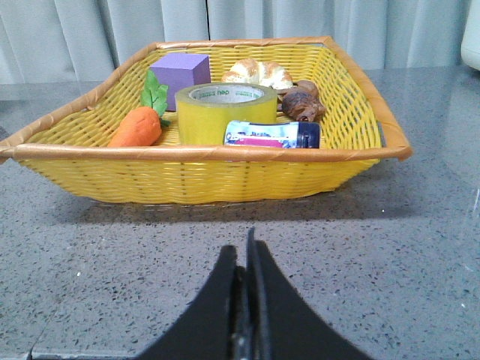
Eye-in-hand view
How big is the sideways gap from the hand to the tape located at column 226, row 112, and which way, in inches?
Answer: Left 0.6 inches
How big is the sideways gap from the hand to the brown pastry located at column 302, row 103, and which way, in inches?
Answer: Right 2.8 inches
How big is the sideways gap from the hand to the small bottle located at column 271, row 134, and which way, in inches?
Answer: Right 0.9 inches
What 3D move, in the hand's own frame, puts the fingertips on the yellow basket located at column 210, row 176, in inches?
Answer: Left 0.9 inches / down 1.0 inches / forward 5.8 inches
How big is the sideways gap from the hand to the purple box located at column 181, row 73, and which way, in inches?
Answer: Left 3.0 inches
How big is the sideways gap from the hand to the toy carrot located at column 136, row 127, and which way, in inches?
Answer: Left 4.2 inches
